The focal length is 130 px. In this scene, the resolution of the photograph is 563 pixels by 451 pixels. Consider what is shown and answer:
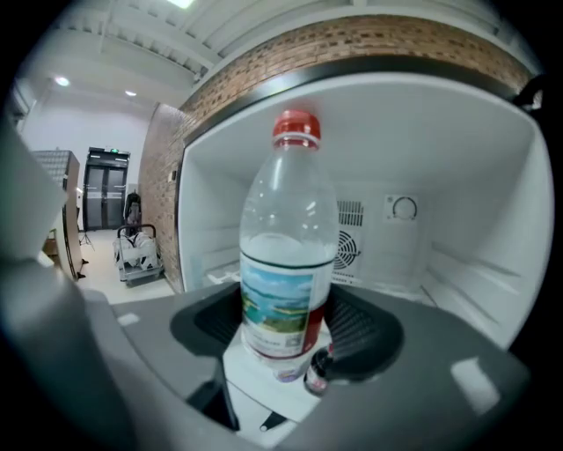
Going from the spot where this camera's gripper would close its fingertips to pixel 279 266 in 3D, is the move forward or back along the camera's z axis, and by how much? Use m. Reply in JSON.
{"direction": "back", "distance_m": 0.047}

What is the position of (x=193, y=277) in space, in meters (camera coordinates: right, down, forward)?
(-0.147, 0.094, 0.182)

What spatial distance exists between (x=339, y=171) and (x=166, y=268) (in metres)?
2.294

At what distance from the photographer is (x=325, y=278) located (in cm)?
6.7

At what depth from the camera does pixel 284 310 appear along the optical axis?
0.200ft

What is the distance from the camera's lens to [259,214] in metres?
0.066

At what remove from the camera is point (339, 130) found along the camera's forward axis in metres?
0.095

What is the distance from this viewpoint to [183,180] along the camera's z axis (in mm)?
161

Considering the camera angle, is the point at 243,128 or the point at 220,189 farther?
the point at 220,189

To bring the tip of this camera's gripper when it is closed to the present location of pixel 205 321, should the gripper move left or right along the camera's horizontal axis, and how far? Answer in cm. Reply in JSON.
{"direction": "left", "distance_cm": 2.9}

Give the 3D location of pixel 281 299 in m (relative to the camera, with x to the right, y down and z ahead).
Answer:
(-0.001, 0.039, 0.061)

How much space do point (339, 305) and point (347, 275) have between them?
0.205 m

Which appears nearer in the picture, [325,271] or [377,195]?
[325,271]

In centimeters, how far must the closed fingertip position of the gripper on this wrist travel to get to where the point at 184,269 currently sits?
16.3

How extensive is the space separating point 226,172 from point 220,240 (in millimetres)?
121

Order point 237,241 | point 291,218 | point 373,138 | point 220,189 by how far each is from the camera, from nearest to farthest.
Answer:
point 291,218
point 373,138
point 220,189
point 237,241

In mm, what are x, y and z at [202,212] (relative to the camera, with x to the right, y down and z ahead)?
(-128, -12, 191)

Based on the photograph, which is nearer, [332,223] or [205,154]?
[332,223]

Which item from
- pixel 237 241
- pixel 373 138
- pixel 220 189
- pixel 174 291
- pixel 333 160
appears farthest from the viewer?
pixel 174 291

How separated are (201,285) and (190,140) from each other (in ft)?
0.753

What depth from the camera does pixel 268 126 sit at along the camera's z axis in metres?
0.103

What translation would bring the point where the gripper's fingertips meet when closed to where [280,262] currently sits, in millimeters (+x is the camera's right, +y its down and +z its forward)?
(5, -33, -47)

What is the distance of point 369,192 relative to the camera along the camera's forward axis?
0.722 feet

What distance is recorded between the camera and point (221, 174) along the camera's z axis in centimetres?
21.0

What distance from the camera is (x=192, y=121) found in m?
0.981

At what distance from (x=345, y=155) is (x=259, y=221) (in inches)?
5.15

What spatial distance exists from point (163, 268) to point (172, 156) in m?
1.623
